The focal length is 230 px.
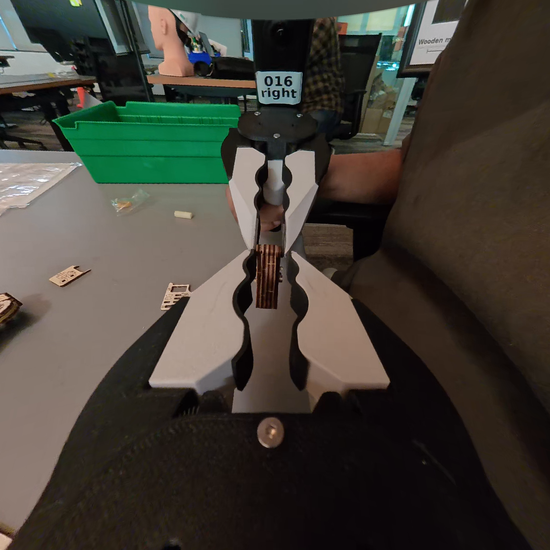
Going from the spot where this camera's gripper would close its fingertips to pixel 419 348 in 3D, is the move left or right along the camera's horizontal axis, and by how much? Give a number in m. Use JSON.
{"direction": "right", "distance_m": 0.108}

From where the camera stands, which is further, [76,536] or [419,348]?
[419,348]

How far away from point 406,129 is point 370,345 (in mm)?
4761

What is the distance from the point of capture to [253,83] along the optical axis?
1.290m

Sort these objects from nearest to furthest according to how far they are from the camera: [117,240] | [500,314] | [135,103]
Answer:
[500,314], [117,240], [135,103]

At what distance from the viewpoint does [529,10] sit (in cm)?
13.5

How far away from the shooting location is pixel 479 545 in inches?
1.45

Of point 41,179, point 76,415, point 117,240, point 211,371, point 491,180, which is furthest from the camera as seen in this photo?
point 41,179

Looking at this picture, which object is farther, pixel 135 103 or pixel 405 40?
pixel 405 40

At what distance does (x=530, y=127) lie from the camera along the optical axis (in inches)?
5.03

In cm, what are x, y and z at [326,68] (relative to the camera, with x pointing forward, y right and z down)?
(161.9, 35.9, -145.2)

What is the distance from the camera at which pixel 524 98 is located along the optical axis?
0.438ft

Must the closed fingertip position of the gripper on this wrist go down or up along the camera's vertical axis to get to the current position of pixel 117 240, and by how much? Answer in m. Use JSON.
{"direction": "up", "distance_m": 0.033}

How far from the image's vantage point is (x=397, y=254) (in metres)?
0.244

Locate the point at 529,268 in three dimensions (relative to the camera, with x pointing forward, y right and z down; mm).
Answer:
(110, 121, -3)

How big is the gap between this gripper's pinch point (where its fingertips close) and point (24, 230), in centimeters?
38.9

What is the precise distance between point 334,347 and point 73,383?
8.32 inches

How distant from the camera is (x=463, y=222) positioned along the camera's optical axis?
15.4 centimetres

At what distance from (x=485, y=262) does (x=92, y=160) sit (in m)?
0.552

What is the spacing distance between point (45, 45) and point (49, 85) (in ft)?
3.212

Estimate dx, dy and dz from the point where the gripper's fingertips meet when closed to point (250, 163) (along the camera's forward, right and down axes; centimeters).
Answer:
(3.4, -2.0, -7.5)

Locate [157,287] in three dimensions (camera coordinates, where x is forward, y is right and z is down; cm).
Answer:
(25.3, -12.9, 1.4)

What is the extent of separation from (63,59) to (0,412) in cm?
380.8

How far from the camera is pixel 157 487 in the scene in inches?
1.67

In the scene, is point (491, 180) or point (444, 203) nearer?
point (491, 180)

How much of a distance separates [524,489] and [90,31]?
6.080 metres

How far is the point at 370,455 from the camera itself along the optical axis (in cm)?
4.7
